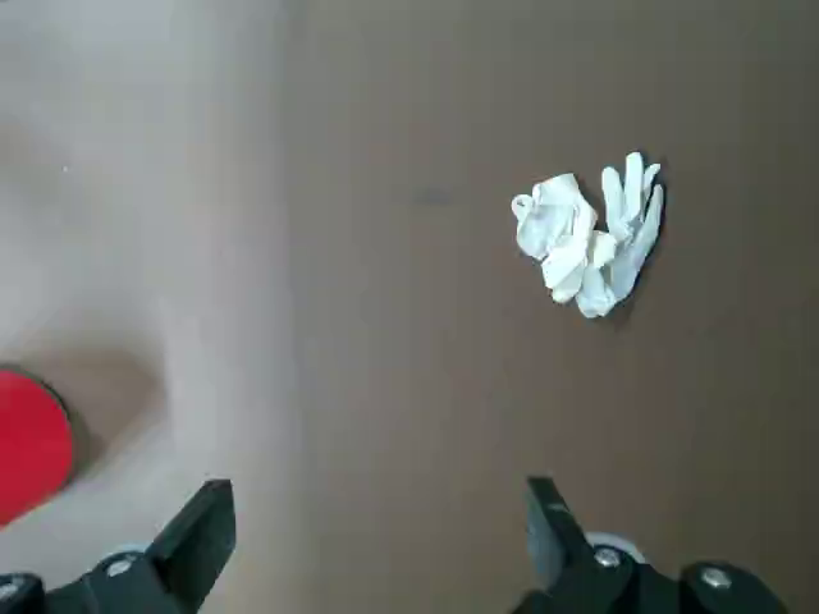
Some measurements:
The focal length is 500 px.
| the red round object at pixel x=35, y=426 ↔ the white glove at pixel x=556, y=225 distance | 64 cm |
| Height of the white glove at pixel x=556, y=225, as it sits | 3 cm |
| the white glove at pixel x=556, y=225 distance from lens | 57 cm |
